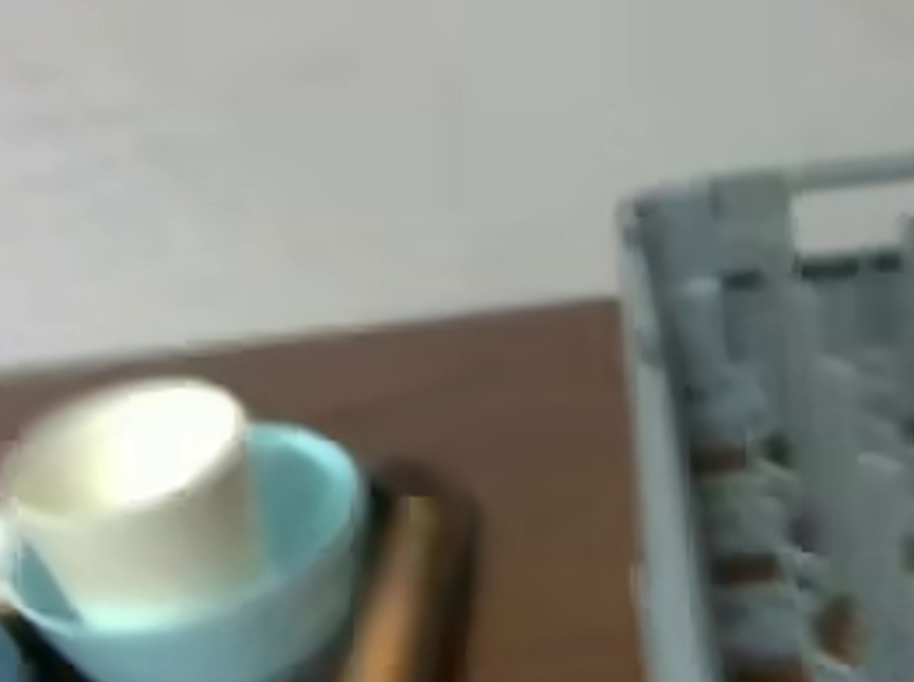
In image terms, the vertical direction the light blue bowl at x=194, y=662 must move to reach the white cup at x=152, y=435 is up.
To sit at the horizontal centre of the frame, the white cup at x=152, y=435 should move right.
